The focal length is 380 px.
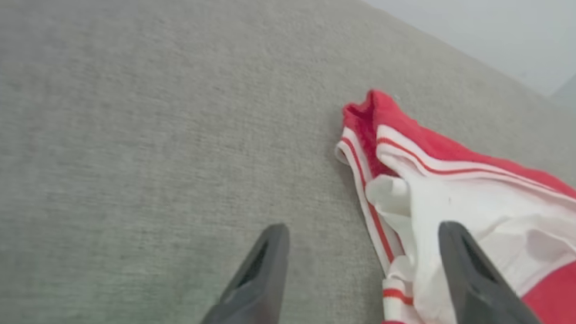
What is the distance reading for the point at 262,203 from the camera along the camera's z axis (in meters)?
0.17

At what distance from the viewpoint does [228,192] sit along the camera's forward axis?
0.17 metres

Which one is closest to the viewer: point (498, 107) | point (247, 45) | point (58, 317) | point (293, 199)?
point (58, 317)

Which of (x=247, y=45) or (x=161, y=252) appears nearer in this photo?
(x=161, y=252)

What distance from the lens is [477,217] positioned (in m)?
0.17

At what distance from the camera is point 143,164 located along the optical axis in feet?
0.54

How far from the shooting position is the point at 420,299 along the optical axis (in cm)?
14.4

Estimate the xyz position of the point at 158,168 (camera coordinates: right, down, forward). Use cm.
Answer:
(-5.1, 0.3, 16.4)

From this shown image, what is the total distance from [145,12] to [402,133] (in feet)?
0.49

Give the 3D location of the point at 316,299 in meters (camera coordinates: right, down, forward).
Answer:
(0.012, 0.056, 0.153)

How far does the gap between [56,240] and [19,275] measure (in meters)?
0.01

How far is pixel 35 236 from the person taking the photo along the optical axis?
0.14 m

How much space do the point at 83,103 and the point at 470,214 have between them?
177 millimetres

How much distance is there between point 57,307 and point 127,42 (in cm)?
12.6

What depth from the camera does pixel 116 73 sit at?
18.6cm

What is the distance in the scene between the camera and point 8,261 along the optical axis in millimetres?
130

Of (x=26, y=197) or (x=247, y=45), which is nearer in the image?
(x=26, y=197)

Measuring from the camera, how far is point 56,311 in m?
0.13

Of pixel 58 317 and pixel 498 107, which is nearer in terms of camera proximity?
pixel 58 317

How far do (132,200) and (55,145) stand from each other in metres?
0.03

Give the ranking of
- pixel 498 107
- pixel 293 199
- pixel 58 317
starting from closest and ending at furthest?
pixel 58 317
pixel 293 199
pixel 498 107

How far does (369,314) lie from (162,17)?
18.6 centimetres

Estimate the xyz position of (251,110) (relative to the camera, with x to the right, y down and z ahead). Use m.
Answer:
(-0.017, -0.026, 0.200)
